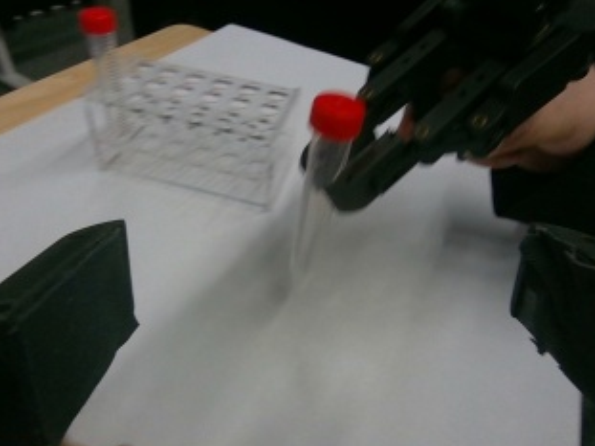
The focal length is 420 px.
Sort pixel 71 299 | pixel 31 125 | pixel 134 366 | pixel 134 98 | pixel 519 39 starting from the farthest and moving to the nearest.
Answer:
pixel 31 125 > pixel 134 98 > pixel 134 366 > pixel 519 39 > pixel 71 299

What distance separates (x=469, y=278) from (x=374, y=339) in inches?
3.87

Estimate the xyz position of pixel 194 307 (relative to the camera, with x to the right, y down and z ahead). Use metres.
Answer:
(-0.068, 0.055, 0.270)

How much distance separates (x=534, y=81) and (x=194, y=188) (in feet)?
0.853

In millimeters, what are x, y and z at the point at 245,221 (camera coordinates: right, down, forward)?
(-42, -1, 332)

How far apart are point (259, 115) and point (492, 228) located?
0.218 metres

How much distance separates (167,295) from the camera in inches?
10.78

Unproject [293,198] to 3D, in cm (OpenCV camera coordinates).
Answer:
(-0.4, -2.1, 35.9)

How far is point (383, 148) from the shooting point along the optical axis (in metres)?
0.178

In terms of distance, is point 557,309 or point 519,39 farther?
point 519,39

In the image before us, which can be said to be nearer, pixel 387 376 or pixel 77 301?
pixel 77 301

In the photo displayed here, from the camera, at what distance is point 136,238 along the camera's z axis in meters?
0.306

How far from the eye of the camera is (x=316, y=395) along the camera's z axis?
0.238 meters

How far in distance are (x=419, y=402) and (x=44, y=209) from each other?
0.301 meters

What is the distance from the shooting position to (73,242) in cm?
7.6

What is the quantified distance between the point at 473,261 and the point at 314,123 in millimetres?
220

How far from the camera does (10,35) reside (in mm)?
1885

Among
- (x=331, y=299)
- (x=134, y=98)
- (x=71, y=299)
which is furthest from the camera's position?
(x=134, y=98)

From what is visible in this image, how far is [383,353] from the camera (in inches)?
10.34

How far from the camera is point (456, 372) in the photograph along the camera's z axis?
0.851ft

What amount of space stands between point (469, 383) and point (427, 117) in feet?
0.556

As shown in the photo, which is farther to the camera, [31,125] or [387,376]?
[31,125]

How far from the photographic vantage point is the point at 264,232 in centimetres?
32.6
